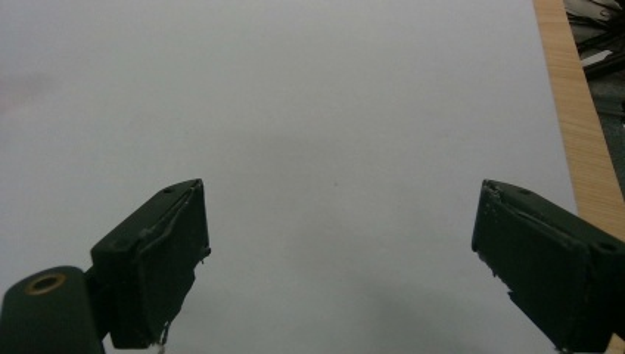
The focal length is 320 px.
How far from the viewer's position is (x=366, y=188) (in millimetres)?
166

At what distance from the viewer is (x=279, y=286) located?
5.42 inches

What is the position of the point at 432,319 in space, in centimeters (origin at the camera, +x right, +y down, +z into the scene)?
(5.0, 5.9, 13.2)

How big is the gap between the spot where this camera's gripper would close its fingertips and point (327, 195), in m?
0.052

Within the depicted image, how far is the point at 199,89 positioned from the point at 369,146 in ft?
0.379

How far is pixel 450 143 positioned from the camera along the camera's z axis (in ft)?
0.602

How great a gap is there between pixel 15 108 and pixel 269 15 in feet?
0.600

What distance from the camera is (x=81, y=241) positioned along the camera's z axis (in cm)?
14.8

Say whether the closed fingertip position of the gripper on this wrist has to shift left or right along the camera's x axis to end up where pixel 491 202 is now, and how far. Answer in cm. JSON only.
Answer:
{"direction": "right", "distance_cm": 3.9}

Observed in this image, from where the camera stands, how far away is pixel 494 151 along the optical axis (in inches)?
7.11

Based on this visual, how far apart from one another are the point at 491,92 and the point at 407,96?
5.6 cm

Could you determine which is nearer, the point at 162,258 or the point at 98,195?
the point at 162,258

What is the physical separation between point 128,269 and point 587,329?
0.091 meters

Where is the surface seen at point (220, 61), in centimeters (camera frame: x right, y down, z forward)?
(-6.4, -8.1, 22.4)

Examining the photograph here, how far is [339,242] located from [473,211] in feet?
0.230

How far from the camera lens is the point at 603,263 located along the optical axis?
59 millimetres

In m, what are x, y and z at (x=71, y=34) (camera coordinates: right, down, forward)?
(-0.183, -0.108, 0.243)

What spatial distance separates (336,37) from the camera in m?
0.241

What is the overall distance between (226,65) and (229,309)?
16.1cm

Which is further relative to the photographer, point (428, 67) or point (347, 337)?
point (428, 67)

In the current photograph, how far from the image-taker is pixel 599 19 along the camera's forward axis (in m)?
1.358

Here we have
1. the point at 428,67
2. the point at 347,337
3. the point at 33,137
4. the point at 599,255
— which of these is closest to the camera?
the point at 599,255

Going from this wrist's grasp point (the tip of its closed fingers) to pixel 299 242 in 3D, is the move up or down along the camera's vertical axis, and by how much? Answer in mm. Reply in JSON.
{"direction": "down", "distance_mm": 24}

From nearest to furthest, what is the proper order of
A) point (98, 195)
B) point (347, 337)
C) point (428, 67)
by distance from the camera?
point (347, 337) < point (98, 195) < point (428, 67)

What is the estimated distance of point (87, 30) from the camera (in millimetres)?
246

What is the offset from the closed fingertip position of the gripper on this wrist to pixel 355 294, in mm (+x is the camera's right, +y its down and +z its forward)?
(10, 44, 24)
